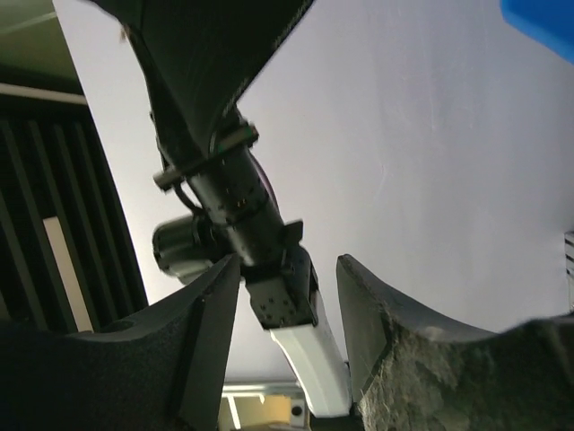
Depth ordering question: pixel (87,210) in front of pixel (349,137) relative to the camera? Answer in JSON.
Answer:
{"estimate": false}
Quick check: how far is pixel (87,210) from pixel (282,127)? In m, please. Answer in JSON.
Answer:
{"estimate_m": 2.26}
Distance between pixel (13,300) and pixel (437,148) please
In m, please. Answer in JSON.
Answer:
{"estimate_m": 2.46}
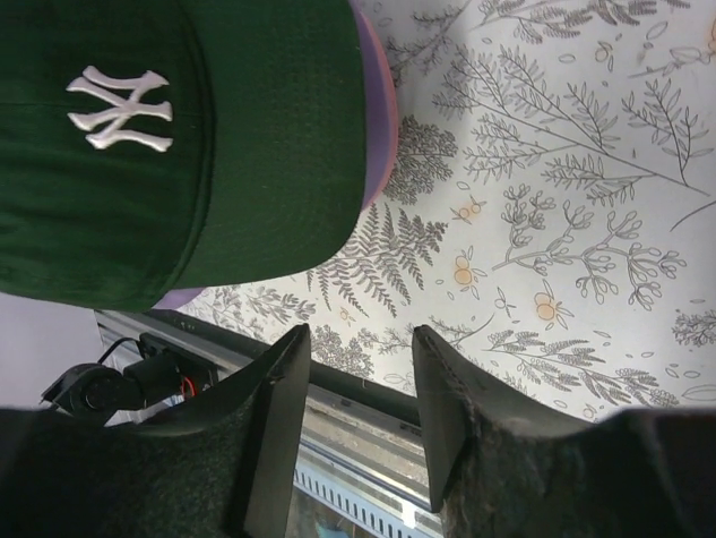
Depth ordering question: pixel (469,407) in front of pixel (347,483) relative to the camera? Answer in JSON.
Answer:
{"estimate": true}
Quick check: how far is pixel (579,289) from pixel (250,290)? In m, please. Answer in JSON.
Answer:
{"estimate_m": 0.33}
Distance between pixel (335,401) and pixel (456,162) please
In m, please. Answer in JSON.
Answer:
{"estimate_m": 0.26}
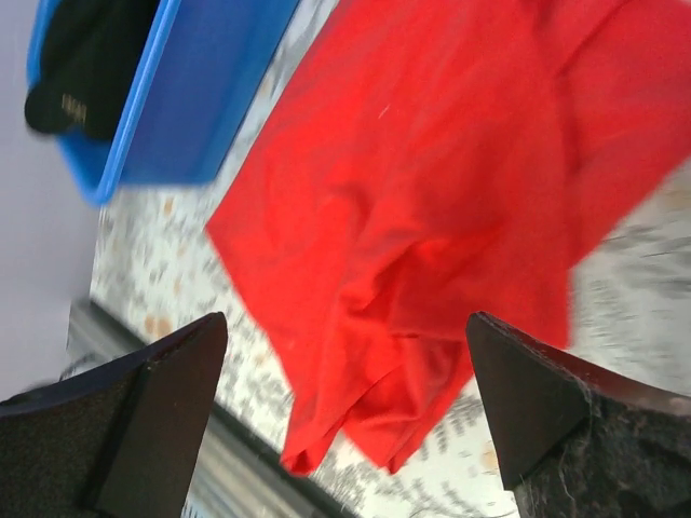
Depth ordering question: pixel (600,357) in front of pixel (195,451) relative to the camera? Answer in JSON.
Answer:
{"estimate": false}
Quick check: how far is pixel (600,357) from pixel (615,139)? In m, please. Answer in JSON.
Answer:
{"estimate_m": 0.12}
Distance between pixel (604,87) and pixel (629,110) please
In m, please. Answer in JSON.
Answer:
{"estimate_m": 0.02}
